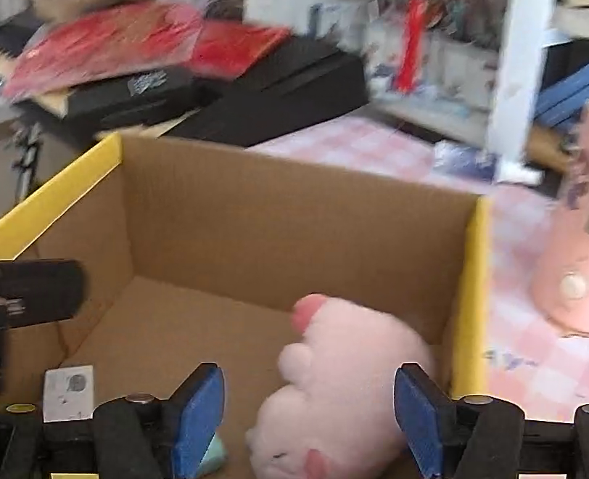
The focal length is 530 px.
Q1. What's the depth of pixel 526,146 in this frame, in centimetres?
A1. 57.1 cm

Q2. Where along the depth axis is pixel 451,267, counting from the camera, in centimetres?
A2. 31.5 cm

Q3. How far from pixel 451,267 is pixel 228,353, in centimetres?
A3. 15.2 cm

Q4. Range to pixel 371,257, in centimetres?
A4. 33.1 cm

Q5. What is the distance between pixel 568,444 and pixel 526,146, measured point to point, in centimetres?
A5. 55.3 cm

Q6. i need the depth for pixel 3,150
(in centimetres)
A6. 228.5 cm

Q7. Quick sanity check: pixel 228,353 more than 90 cm out from the camera? Answer yes or no.
A7. no

Q8. Give me the depth of pixel 379,342. (in centimetres)
A8. 25.5 cm

